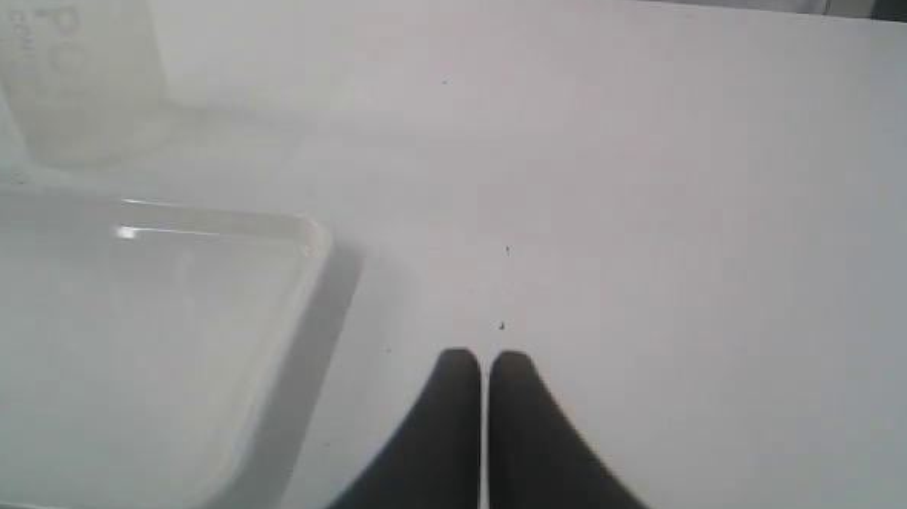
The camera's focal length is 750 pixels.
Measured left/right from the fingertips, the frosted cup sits 216 mm to the left.
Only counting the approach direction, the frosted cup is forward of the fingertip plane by 321 mm.
